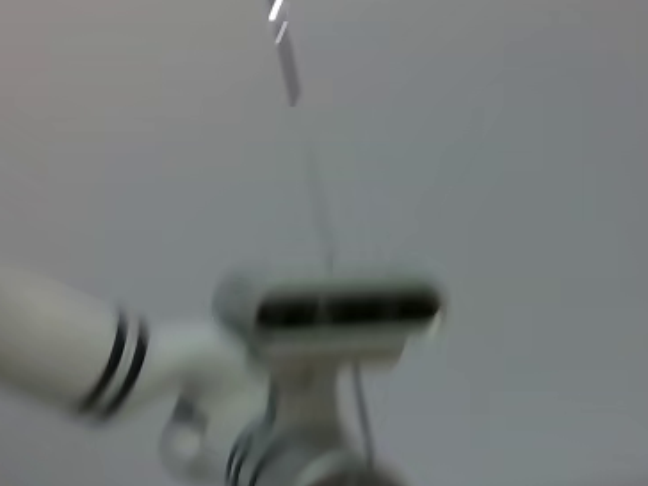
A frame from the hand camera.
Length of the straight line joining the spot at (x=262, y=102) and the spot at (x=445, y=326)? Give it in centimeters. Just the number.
23.6
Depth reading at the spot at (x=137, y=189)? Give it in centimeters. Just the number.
86.7
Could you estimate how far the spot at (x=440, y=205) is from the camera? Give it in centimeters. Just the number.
88.2
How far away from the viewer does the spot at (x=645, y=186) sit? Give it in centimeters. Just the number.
89.1
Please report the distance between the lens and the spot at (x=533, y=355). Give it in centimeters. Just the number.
89.6
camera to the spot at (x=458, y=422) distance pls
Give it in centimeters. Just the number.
89.6
